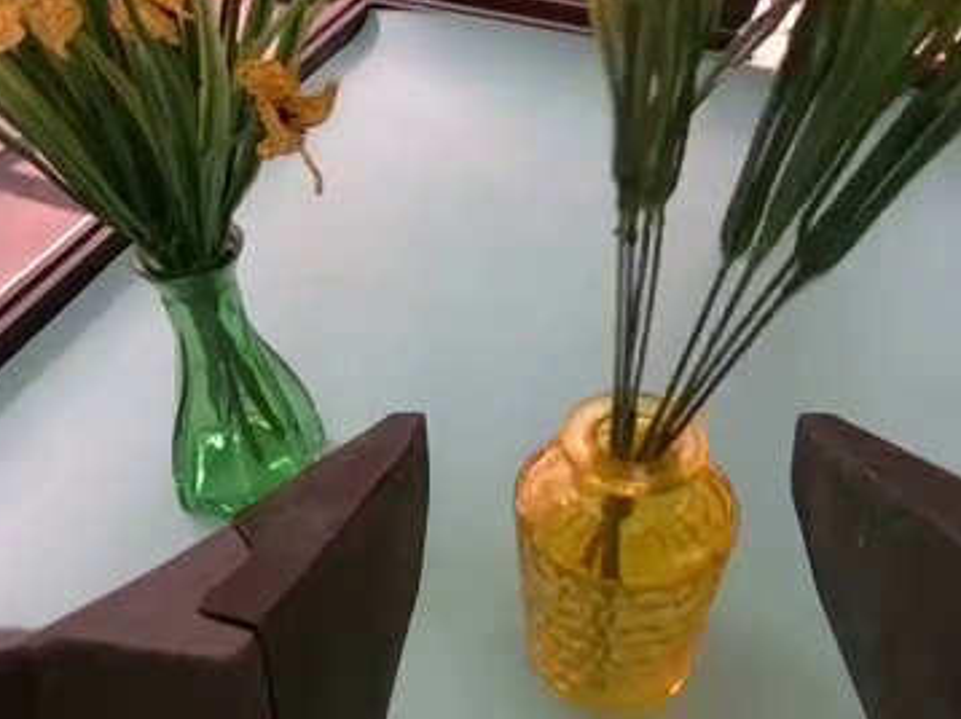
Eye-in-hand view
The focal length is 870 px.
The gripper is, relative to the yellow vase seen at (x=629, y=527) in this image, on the left.
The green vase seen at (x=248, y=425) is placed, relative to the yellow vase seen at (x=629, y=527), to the left in this shot.
